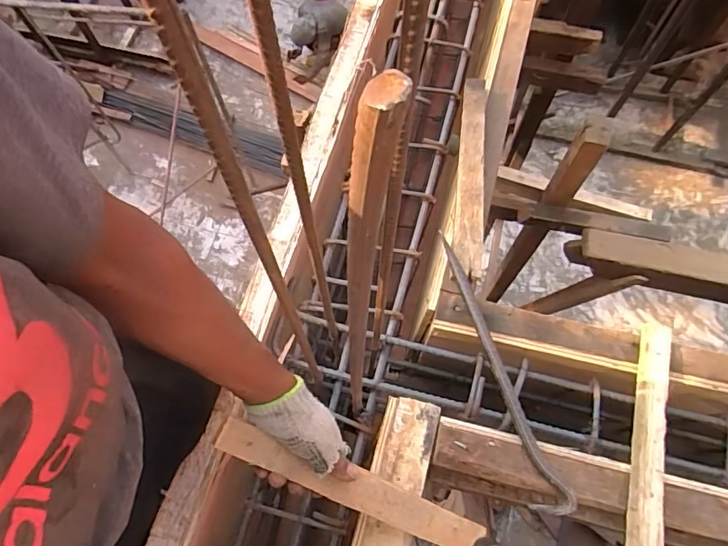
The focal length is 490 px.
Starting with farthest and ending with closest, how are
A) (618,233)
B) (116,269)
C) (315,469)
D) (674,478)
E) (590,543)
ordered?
(590,543)
(618,233)
(674,478)
(315,469)
(116,269)

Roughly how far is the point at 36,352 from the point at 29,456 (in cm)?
5.3

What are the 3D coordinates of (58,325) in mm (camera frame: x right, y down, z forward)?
(-156, 27, 249)

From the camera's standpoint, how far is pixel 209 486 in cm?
59.5

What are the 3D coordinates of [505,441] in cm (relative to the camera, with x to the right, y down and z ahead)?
(17.4, 20.8, 60.4)

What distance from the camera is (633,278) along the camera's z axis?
1128mm

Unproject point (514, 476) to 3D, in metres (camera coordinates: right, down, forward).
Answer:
(0.181, 0.246, 0.590)

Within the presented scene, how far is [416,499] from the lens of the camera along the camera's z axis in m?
0.570

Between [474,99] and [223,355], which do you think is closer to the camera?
[223,355]

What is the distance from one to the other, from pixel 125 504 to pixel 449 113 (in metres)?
0.746

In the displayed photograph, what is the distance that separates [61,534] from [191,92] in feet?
0.869

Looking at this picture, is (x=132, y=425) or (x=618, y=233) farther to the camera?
(x=618, y=233)

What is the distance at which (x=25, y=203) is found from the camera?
0.828 feet

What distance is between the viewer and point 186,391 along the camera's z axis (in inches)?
20.97

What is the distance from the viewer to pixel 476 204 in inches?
28.35

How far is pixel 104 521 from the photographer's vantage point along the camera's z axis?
369 millimetres

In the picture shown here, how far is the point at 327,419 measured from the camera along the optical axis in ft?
1.737

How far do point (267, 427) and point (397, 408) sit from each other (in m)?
0.189

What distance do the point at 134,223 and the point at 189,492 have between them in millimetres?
376

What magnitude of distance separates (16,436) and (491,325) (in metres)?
0.562

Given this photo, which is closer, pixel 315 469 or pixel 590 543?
pixel 315 469

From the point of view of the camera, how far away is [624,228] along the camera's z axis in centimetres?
112.9

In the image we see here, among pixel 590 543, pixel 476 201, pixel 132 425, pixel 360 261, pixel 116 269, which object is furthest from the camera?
pixel 590 543
